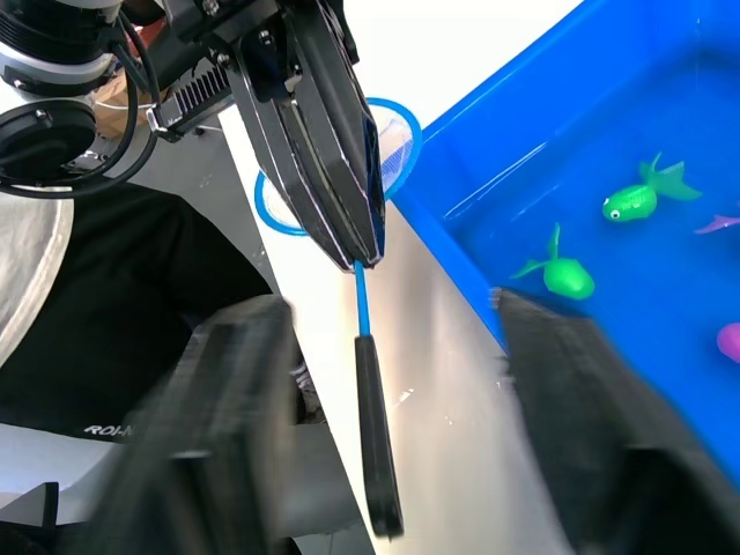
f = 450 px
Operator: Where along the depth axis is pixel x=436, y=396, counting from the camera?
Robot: That's 0.24 m.
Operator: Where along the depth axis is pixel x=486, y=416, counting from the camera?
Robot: That's 0.22 m.
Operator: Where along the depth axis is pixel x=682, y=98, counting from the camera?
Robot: That's 0.25 m.
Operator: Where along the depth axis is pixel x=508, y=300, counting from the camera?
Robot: That's 0.09 m.
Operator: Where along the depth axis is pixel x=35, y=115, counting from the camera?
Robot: That's 0.24 m.
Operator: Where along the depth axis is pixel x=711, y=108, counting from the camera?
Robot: That's 0.24 m.
